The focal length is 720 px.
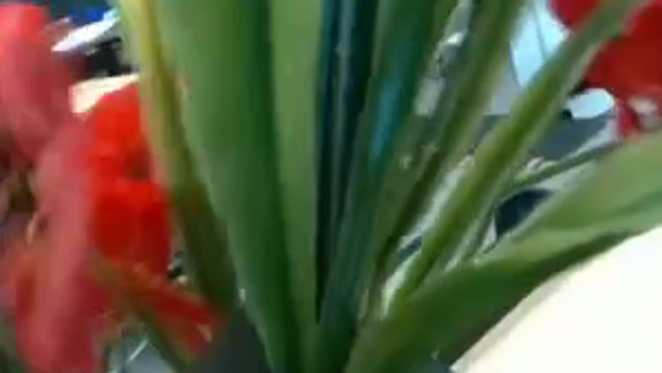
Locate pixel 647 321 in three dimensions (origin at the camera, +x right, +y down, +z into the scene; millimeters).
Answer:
(197, 85, 478)

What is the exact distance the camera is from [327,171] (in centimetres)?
7.8

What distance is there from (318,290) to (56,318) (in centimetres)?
5.8

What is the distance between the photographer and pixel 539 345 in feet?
1.581

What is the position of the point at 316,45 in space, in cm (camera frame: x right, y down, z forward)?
(-0.2, -1.4, 7.3)

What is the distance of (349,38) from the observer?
73 mm

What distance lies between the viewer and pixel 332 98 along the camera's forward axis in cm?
7.5

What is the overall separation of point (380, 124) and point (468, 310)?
0.024 m

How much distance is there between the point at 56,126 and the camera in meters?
0.114

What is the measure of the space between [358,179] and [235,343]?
0.025m

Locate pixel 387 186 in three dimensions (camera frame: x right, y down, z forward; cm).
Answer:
(0.6, 0.0, 8.0)

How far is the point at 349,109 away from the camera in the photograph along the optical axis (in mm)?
76

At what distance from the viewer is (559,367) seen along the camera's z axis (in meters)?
0.456

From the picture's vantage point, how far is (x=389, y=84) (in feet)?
0.248

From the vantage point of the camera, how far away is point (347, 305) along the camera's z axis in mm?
82
